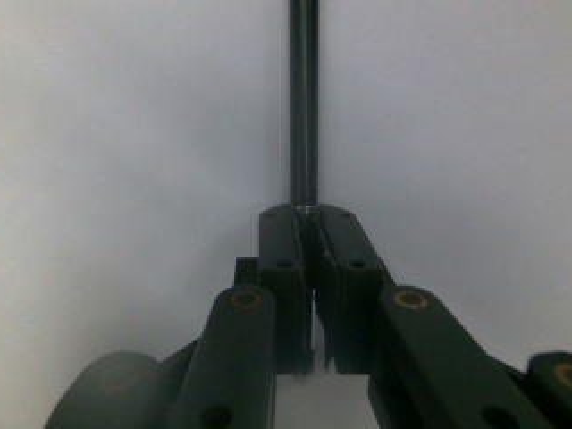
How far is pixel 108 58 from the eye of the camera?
99 millimetres

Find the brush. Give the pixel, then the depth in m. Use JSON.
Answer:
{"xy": [304, 99], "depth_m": 0.092}

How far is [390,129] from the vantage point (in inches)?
4.04

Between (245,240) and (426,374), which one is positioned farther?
(245,240)

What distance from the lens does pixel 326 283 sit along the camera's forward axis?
0.079 m

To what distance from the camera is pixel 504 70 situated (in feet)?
0.327

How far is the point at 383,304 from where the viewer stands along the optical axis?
0.068 meters

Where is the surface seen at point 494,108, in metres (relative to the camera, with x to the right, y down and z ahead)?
(0.053, -0.027, 0.101)

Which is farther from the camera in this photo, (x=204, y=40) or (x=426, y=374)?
(x=204, y=40)

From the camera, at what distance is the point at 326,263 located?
7.8 centimetres

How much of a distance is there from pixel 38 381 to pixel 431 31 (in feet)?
0.498

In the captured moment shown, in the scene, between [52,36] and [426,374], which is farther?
[52,36]

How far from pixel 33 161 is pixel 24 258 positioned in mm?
29

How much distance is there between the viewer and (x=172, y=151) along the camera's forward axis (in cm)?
10.4

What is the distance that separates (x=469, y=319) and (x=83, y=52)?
0.129 meters

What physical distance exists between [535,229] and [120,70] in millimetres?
119

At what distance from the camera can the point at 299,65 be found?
0.093 metres

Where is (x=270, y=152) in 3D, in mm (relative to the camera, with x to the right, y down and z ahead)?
(-4, -16, 104)
